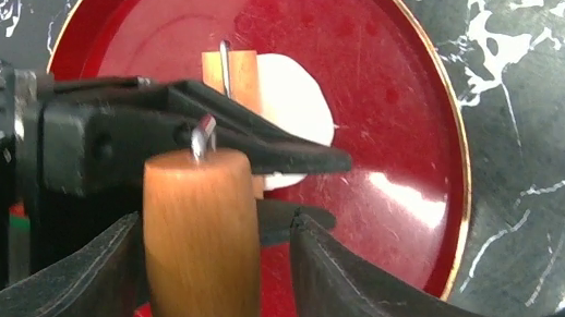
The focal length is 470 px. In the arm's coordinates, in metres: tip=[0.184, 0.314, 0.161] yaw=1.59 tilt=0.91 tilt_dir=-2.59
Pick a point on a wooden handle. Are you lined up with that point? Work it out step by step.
Wooden handle: pixel (199, 202)
Spot straight below the gripper: (196, 218)
Offset right in the image: about 0.021 m
Offset up in the image: about 0.013 m
Image right, in the arm's axes = (cos(yaw), sin(yaw)) = (cos(1.59), sin(1.59)) = (-0.019, 1.000)
Image up, in the arm's axes = (-sin(yaw), cos(yaw)) = (-1.000, -0.019)
Move = offset right * image right + offset up * image up = 0.021 * (-0.019, 1.000) + 0.013 * (-1.000, -0.019) = (-0.013, 0.021) m
Target = tip + move = (0.184, 0.314) + (-0.013, 0.021) = (0.171, 0.335) m
Length of the move = sqrt((-0.013)^2 + 0.021^2) = 0.025 m
Lined up (within 0.02 m)? 0.025 >= 0.02, so no
